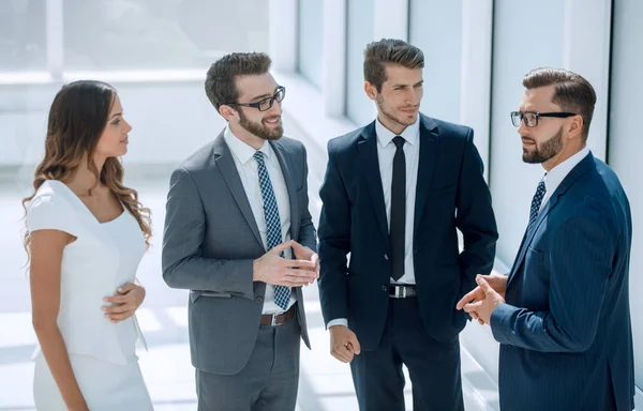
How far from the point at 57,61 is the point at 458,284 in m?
9.20

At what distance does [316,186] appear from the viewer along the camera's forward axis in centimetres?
827

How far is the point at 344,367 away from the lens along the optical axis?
18.3 feet

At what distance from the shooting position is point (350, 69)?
28.1 ft

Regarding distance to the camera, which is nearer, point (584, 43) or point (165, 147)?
point (584, 43)

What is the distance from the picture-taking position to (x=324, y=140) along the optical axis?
27.2 ft

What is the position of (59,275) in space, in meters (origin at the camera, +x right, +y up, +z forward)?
(-0.75, -0.20, 2.80)

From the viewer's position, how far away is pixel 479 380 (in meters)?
5.19

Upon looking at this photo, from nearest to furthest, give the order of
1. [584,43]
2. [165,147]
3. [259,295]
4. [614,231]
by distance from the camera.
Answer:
[614,231] → [259,295] → [584,43] → [165,147]

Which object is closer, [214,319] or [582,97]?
[582,97]

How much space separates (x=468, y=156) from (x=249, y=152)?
2.65 ft

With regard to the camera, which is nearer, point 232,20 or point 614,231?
point 614,231

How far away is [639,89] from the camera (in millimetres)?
4152

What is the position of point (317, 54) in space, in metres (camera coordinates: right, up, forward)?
(-0.04, 1.49, 9.61)

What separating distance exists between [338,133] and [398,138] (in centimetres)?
473

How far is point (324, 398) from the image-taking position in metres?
5.14

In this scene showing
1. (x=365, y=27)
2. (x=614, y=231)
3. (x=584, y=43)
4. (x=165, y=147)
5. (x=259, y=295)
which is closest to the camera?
(x=614, y=231)

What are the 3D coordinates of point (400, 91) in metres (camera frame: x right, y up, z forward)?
(0.29, 0.41, 3.55)

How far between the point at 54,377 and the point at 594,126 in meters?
2.66

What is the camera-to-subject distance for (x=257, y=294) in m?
3.36

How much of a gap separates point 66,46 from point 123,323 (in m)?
9.64

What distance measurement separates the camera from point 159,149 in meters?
11.3

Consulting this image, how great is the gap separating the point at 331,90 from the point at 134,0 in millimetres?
4479
